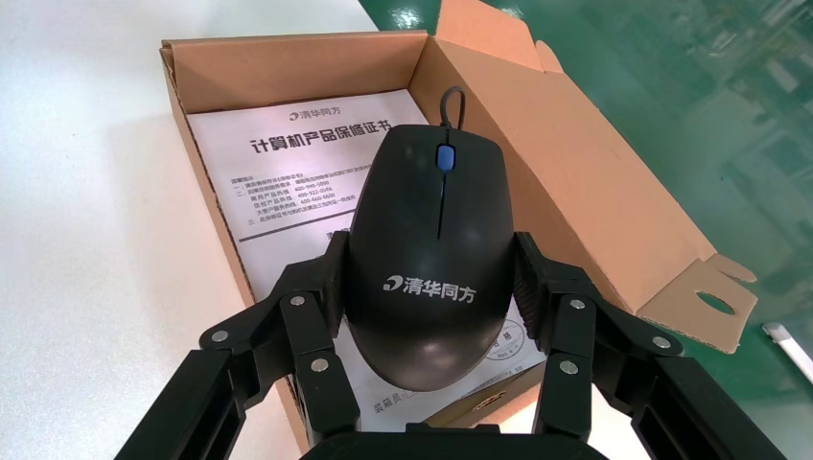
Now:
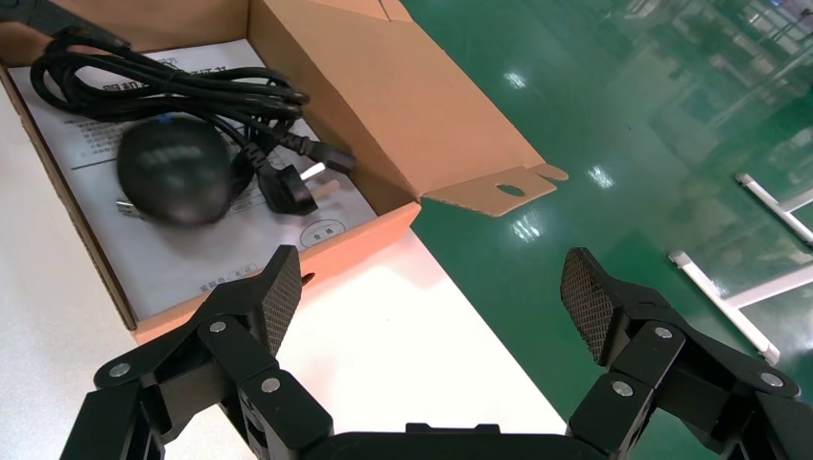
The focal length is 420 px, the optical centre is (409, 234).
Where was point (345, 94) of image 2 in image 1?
[538, 172]
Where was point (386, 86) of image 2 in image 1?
[567, 159]
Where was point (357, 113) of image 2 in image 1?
[553, 198]
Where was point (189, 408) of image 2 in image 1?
on the gripper
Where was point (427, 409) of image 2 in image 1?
out of view
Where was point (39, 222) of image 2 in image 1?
[204, 306]
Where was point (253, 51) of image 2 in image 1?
[415, 104]
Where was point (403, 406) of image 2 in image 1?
out of view
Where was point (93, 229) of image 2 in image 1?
hidden
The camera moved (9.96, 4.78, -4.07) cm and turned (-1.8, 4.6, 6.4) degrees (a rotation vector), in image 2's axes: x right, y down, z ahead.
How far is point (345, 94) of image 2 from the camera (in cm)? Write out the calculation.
Same point in image 1: (538, 172)
Lens distortion: small
Corrected for the turn = (538, 172) rotated by (1.8, -4.6, -6.4) degrees = (494, 148)
Disparity in x = 494 - 345 = 149 px
Pixels from centre = 494 - 409 = 85 px
Depth = (focal length * move right - pixels from centre * move ahead) / disparity = (420 * 9.96 - 85 * (-4.07)) / 149 = (4183.2 - (-345.95)) / 149 = 4529.15 / 149 = 30.4 cm
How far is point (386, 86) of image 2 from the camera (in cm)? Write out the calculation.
Same point in image 1: (567, 159)
Lens distortion: small
Corrected for the turn = (567, 159) rotated by (1.8, -4.6, -6.4) degrees = (521, 132)
Disparity in x = 521 - 386 = 135 px
Pixels from centre = 521 - 409 = 112 px
Depth = (focal length * move right - pixels from centre * move ahead) / disparity = (420 * 9.96 - 112 * (-4.07)) / 135 = (4183.2 - (-455.84)) / 135 = 4639.04 / 135 = 34.4 cm
